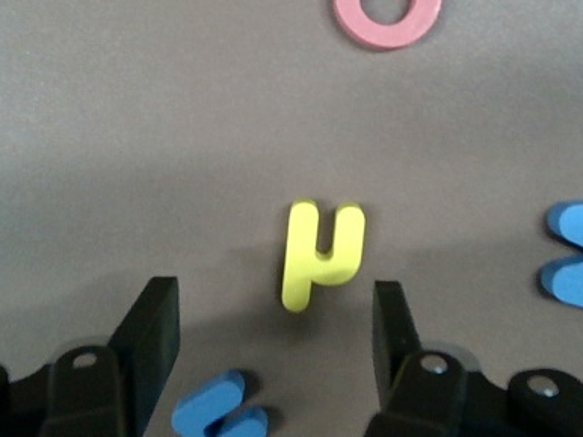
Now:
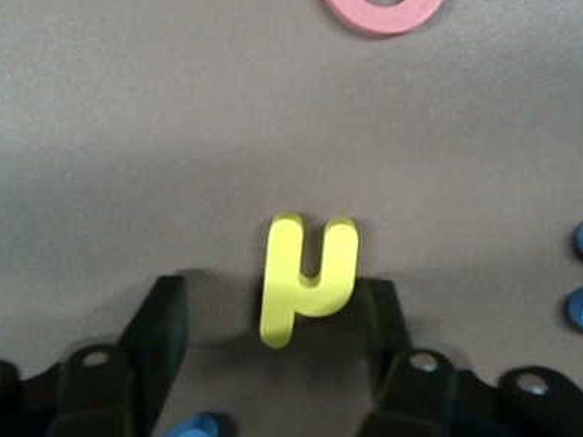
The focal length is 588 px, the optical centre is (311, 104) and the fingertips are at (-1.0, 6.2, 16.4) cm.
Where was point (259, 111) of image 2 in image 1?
[280, 112]
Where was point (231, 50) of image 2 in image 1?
[257, 61]
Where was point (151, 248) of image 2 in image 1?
[188, 230]
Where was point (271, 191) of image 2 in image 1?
[290, 179]
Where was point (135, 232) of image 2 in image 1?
[174, 215]
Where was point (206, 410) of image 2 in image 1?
[234, 367]
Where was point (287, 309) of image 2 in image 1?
[305, 279]
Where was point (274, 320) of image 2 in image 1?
[294, 288]
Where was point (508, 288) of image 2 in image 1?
[490, 261]
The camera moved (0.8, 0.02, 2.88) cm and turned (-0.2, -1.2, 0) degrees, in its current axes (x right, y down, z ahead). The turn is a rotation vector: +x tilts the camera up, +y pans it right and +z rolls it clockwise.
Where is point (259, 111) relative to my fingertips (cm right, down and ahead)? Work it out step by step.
Same point in image 1: (280, 112)
Lens distortion: small
With the camera's turn undone = (280, 112) rotated by (0.2, 1.2, 0) degrees = (292, 110)
Shift in x = 292 − 259 = 33 px
Pixels from centre = 292 − 311 = -19 px
Depth = (focal length × move right − pixels from centre × move ahead) / shift = (588 × 0.8 − (-19) × 2.88) / 33 = (470.4 − (-54.72)) / 33 = 525.12 / 33 = 15.9 cm
Right of the camera = (x − centre x) × depth / focal length = (259 − 311) × 15.9 / 588 = -1.4 cm
Down from the camera = (y − centre y) × depth / focal length = (111 − 104) × 15.9 / 588 = 0.2 cm
Offset = (right, down, depth) − fingertips = (-1.4, 0.2, 15.9) − (-1.0, 6.2, 16.4) = (-0.4, -6.0, -0.5) cm
If I closed now, would that point be between the fingertips? no
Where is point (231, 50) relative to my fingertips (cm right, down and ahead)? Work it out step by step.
Same point in image 1: (257, 61)
Lens distortion: small
With the camera's turn undone = (257, 61) rotated by (0.2, 1.2, 0) degrees = (269, 59)
Shift in x = 269 − 231 = 38 px
Pixels from centre = 269 − 311 = -42 px
Depth = (focal length × move right − pixels from centre × move ahead) / shift = (588 × 0.8 − (-42) × 2.88) / 38 = (470.4 − (-120.96)) / 38 = 591.36 / 38 = 15.6 cm
Right of the camera = (x − centre x) × depth / focal length = (231 − 311) × 15.6 / 588 = -2.1 cm
Down from the camera = (y − centre y) × depth / focal length = (50 − 104) × 15.6 / 588 = -1.4 cm
Offset = (right, down, depth) − fingertips = (-2.1, -1.4, 15.6) − (-1.0, 6.2, 16.4) = (-1.1, -7.6, -0.8) cm
If I closed now, would that point be between the fingertips? no
